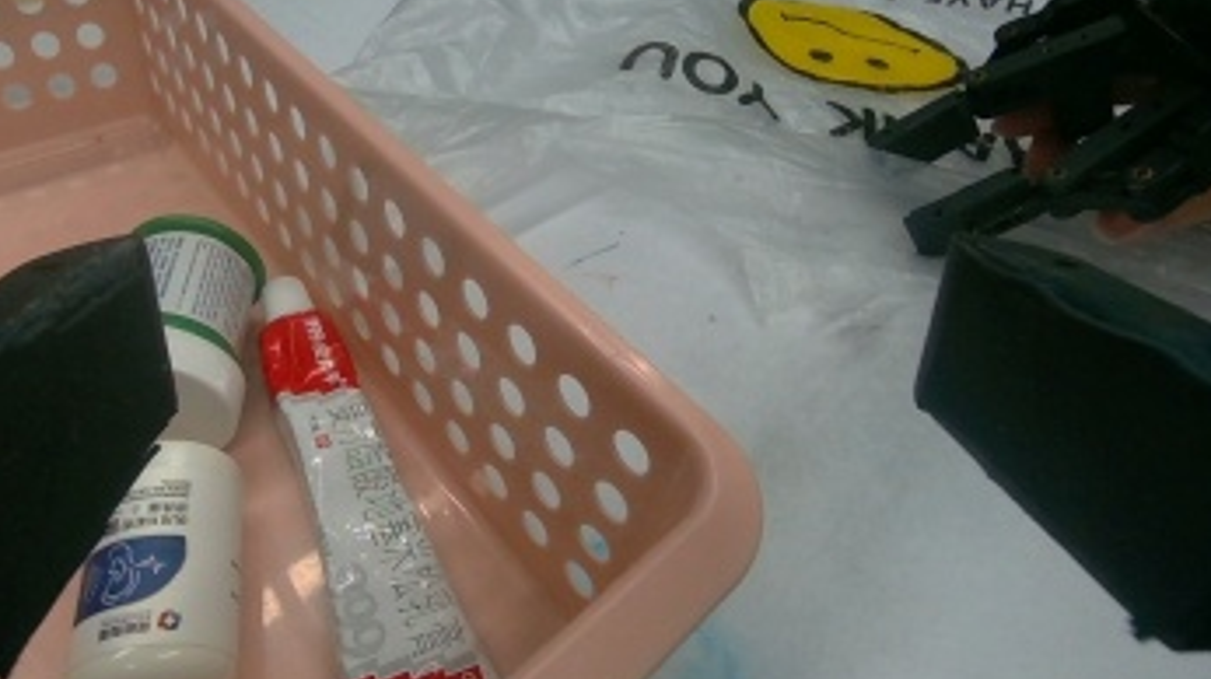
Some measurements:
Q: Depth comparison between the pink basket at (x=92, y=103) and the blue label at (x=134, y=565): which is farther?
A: The pink basket, I'd say.
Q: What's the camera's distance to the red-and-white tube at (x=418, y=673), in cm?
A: Maybe 15.9 centimeters.
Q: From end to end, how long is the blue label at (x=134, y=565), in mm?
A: I'd say 20 millimeters.
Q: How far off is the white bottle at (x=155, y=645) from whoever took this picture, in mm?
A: Looks like 140 millimeters.
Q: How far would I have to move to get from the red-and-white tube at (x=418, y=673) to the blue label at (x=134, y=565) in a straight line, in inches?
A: roughly 2.4 inches
